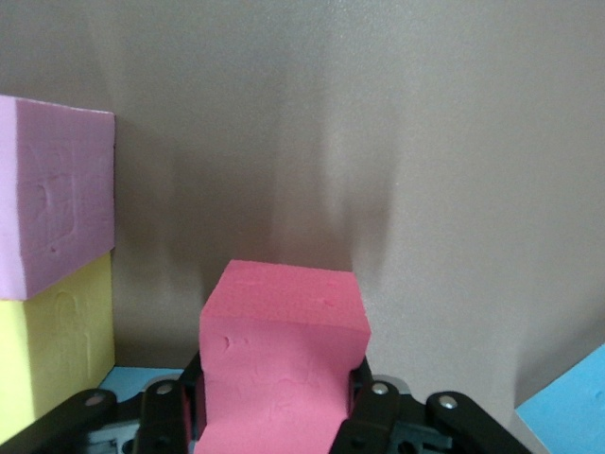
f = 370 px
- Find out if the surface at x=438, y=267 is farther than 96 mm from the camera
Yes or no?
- Yes
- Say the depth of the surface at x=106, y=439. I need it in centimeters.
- 10.3 cm
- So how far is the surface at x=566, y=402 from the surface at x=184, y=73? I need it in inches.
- 9.5 in
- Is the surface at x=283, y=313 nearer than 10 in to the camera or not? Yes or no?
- Yes
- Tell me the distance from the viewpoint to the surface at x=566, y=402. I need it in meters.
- 0.184 m
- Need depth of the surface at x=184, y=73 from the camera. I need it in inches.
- 6.1 in
